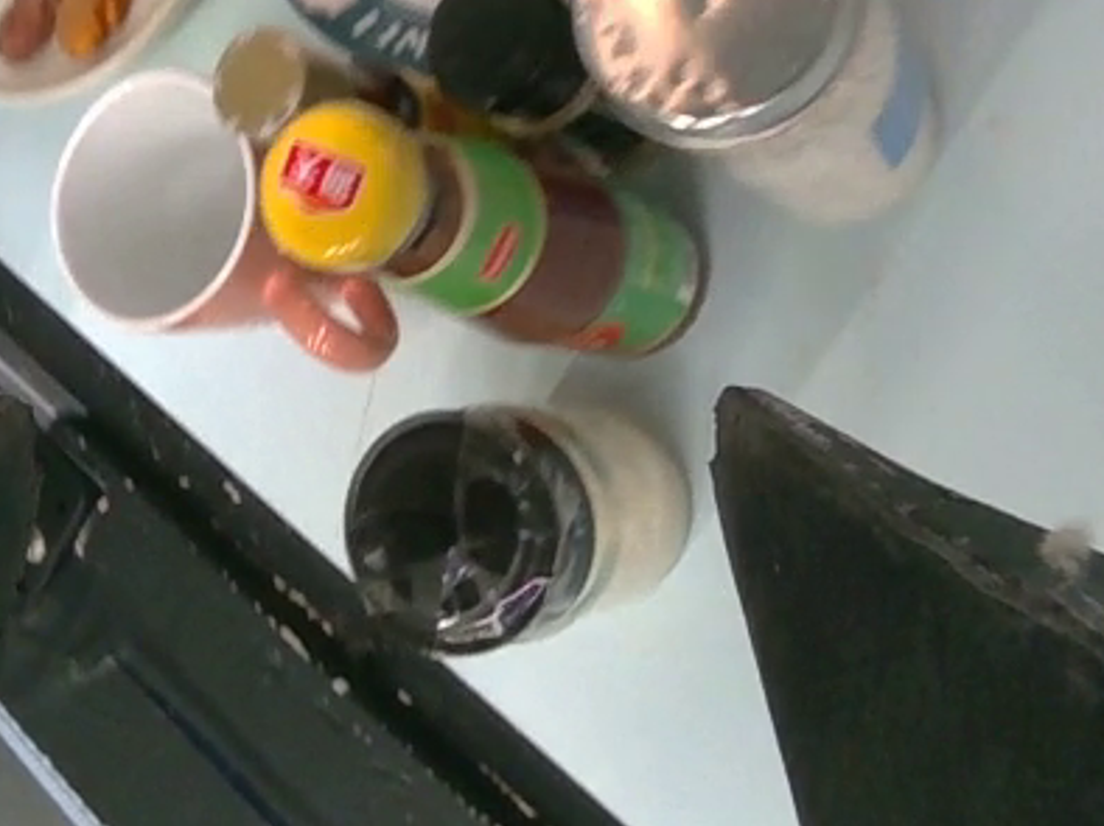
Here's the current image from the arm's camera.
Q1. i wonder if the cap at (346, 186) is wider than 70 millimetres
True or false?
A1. False.

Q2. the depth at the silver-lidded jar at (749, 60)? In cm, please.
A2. Depth: 23.9 centimetres.

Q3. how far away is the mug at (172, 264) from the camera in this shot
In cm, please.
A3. About 41.8 centimetres.

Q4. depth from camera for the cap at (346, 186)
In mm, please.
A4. Depth: 235 millimetres.

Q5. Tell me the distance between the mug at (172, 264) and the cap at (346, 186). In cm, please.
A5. About 19.5 centimetres, straight-line.

